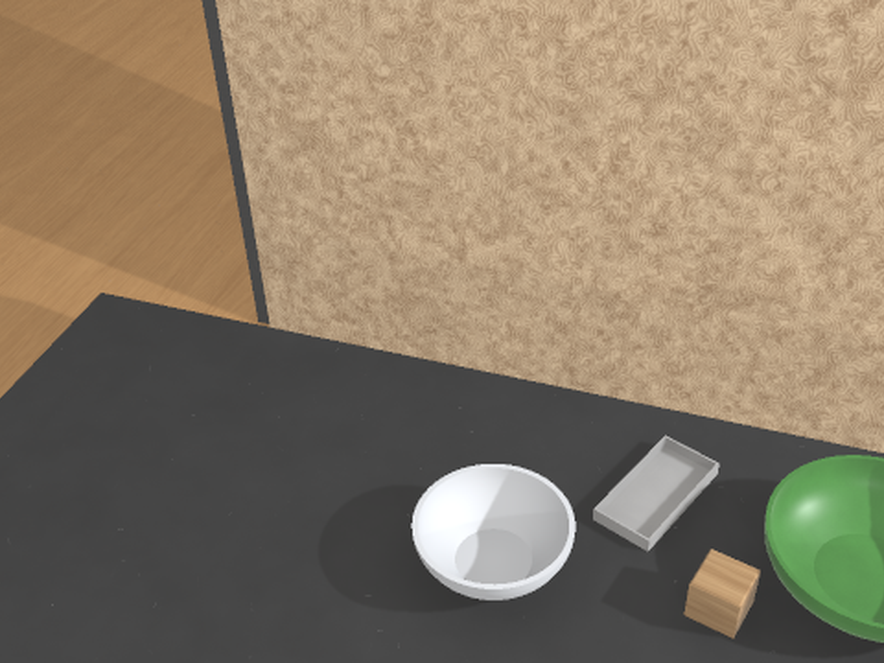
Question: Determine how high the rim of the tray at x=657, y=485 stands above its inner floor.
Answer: 1 centimeter.

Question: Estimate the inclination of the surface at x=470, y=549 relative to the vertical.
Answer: 89 deg.

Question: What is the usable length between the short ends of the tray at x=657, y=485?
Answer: 9 centimeters.

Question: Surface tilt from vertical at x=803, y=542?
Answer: 64 deg.

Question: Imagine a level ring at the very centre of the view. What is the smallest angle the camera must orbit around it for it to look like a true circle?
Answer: 51 deg.

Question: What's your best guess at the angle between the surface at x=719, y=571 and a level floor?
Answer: 0 deg.

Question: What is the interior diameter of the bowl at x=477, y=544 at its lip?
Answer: 10 centimeters.

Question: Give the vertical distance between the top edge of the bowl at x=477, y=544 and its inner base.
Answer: 4 centimeters.

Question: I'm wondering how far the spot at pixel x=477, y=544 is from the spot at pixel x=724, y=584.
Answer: 17 centimeters.

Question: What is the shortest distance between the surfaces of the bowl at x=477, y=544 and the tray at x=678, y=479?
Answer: 3 centimeters.

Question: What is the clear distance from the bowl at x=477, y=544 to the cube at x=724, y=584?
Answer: 8 centimeters.

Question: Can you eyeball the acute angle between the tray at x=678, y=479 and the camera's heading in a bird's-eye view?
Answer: 42 deg.

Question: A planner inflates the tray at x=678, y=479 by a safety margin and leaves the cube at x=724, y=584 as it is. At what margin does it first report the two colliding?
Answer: 4 centimeters.

